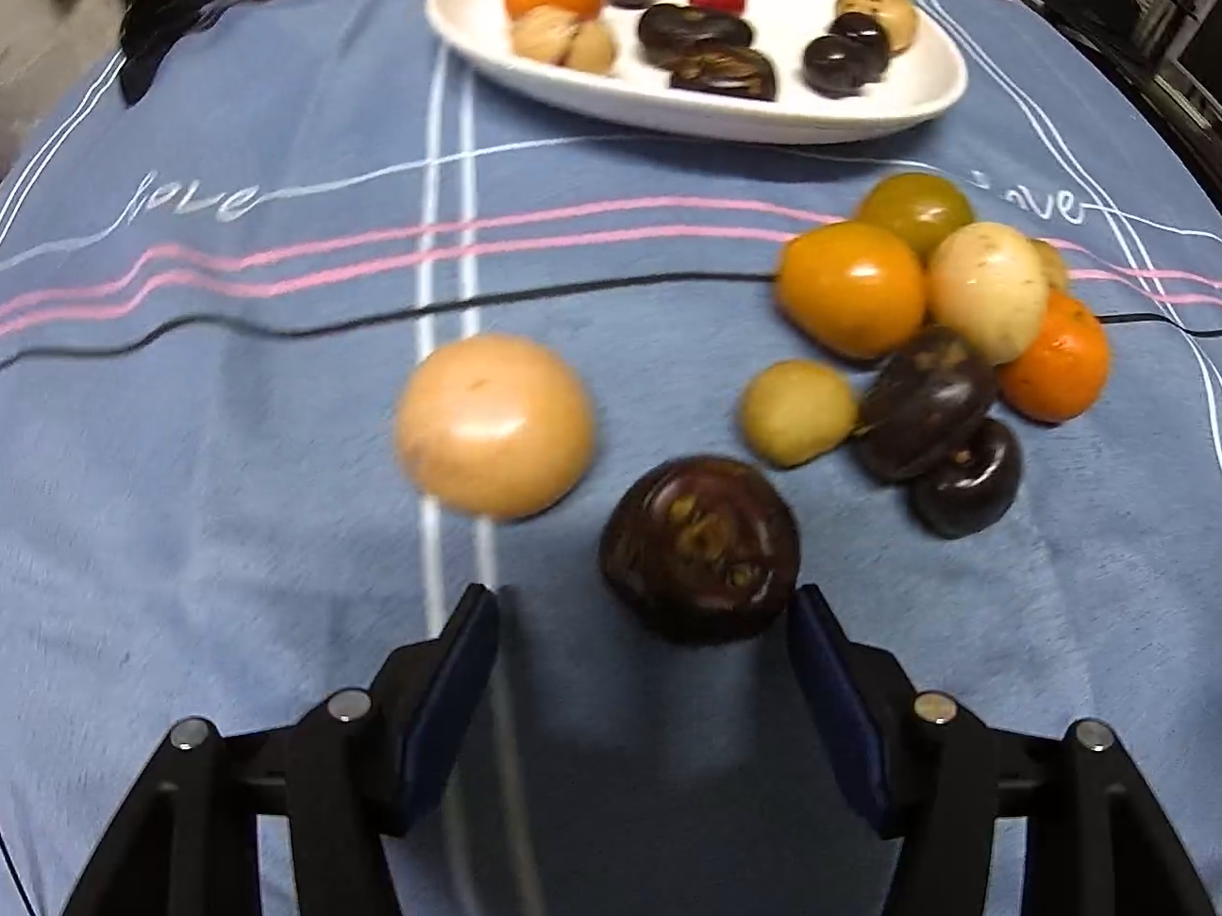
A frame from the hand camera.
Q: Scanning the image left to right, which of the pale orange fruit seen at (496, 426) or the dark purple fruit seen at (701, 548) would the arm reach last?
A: the dark purple fruit
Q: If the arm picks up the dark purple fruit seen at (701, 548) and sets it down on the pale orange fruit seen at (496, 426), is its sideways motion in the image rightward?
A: no
